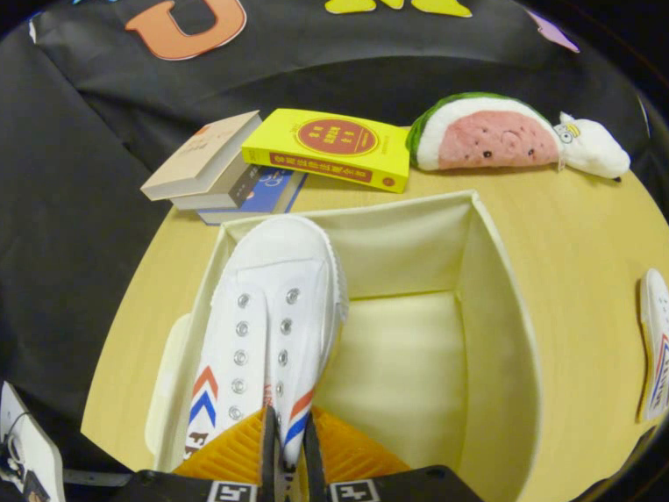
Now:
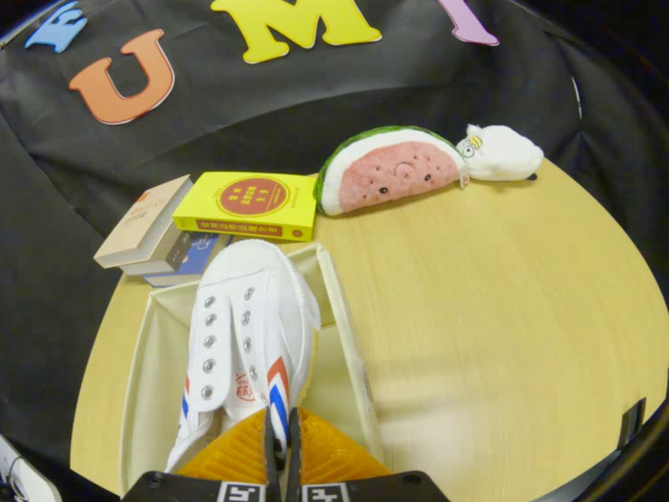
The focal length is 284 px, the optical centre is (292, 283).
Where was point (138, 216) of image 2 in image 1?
[198, 147]
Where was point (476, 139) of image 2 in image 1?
[573, 127]
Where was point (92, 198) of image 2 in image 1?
[143, 133]
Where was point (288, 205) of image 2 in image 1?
[378, 151]
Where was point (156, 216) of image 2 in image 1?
[220, 147]
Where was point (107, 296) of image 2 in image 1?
[150, 232]
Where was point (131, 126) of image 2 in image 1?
[193, 63]
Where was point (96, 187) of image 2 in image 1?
[149, 122]
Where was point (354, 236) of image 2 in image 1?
[448, 196]
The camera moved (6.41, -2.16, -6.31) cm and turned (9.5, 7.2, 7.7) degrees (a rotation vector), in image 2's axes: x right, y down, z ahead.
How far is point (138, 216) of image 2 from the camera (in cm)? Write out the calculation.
Match in image 1: (198, 147)
Lens distortion: too large to triangulate
Depth ≈ 54.2 cm
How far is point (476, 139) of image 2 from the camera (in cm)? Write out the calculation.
Match in image 1: (573, 127)
Lens distortion: too large to triangulate
Depth ≈ 40.9 cm
